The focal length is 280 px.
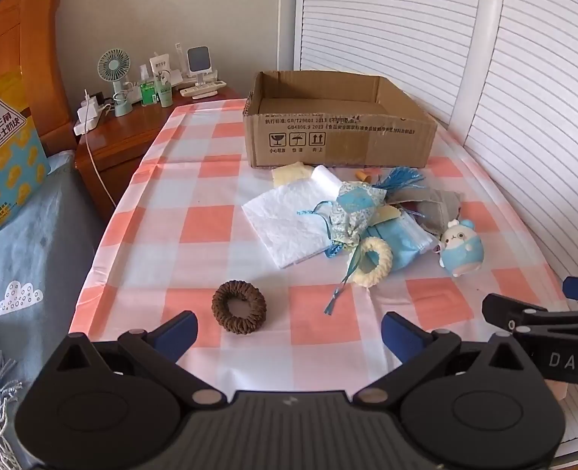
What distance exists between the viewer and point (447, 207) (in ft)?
0.973

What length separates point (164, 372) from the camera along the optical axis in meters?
0.065

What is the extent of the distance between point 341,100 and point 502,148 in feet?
1.121

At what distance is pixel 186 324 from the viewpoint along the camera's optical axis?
123 mm

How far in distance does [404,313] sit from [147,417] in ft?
0.734

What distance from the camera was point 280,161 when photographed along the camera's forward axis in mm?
359

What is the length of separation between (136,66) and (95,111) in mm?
277

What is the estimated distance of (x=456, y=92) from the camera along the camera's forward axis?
48.6cm

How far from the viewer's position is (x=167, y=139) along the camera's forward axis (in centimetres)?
43.8

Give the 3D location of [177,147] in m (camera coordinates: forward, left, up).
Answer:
(0.411, 0.177, 0.142)

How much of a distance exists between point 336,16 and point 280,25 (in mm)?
291

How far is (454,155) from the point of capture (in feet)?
1.367

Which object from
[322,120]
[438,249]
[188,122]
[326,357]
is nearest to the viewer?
[326,357]

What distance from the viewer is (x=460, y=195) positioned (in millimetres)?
340

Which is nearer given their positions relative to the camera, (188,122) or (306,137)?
(306,137)

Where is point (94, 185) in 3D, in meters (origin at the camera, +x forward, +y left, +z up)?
(0.585, 0.494, 0.130)

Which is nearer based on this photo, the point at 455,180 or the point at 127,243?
the point at 127,243

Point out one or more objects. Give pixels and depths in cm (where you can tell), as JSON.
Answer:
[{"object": "wooden nightstand", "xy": [115, 133], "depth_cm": 60.0}, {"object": "bed", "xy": [32, 258]}, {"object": "pink-and-white checked cloth", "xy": [202, 227], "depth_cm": 29.6}, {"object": "brown woven ring", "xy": [239, 307]}, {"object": "open cardboard box", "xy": [339, 139], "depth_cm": 33.8}, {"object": "blue plush toy", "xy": [462, 248], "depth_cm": 22.9}]
